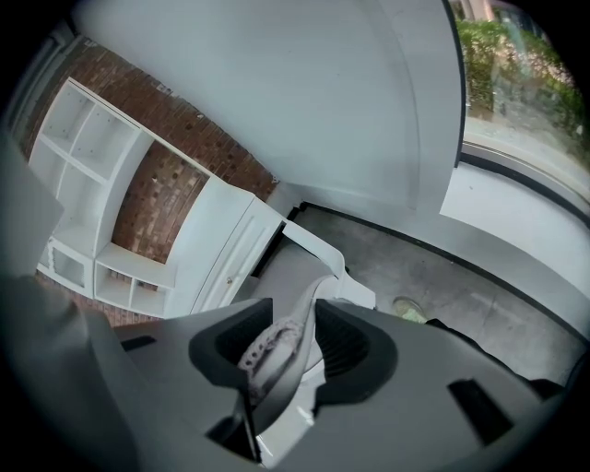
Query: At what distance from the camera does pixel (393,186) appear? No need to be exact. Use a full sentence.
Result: The distance between the lens and pixel (393,186) is 43 cm.
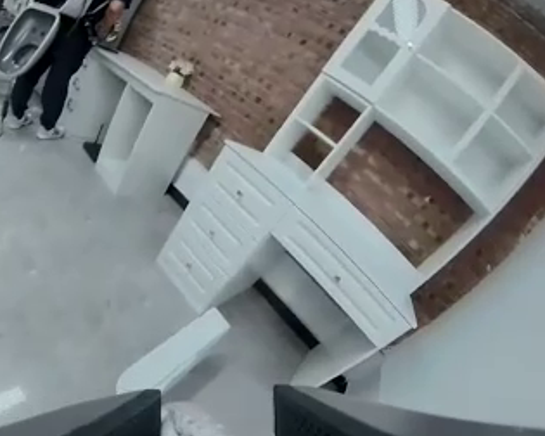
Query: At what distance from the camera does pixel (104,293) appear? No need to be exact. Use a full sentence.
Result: The distance between the lens and pixel (104,293) is 91 cm.
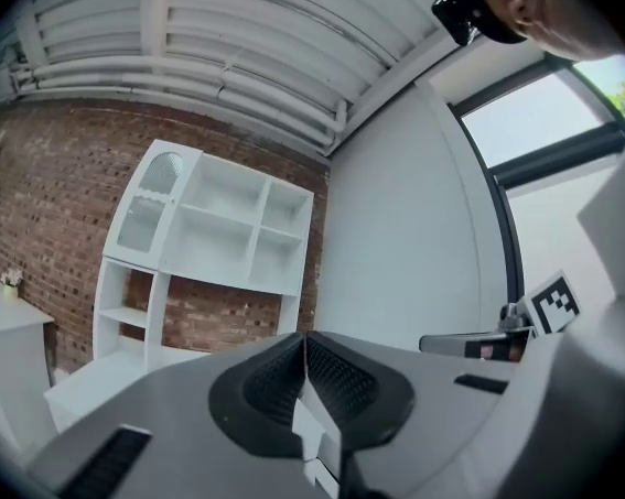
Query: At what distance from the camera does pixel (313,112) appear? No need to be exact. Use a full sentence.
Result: The distance between the lens and pixel (313,112) is 99 cm.
